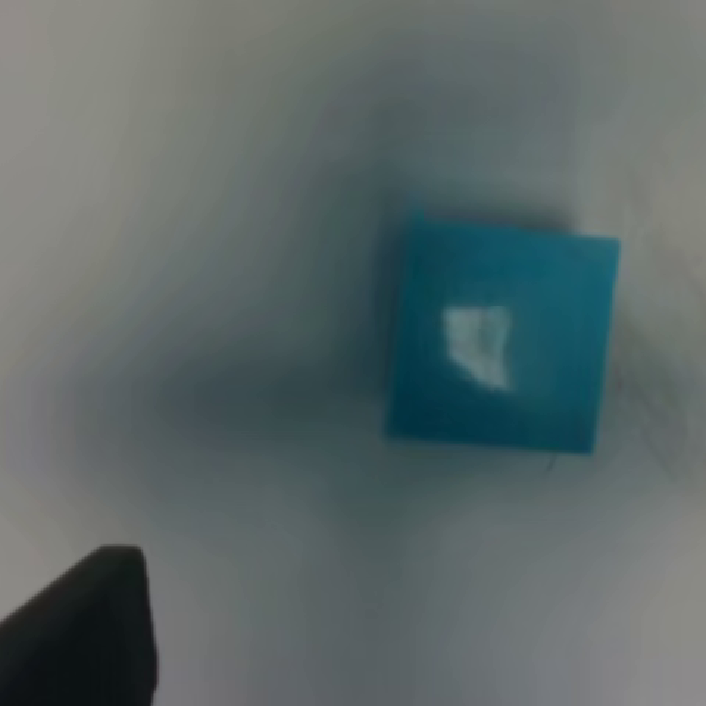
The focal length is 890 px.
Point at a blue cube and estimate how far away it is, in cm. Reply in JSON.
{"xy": [503, 337], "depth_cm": 18.2}
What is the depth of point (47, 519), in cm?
21.8
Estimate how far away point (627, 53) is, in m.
0.215
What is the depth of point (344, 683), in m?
0.225
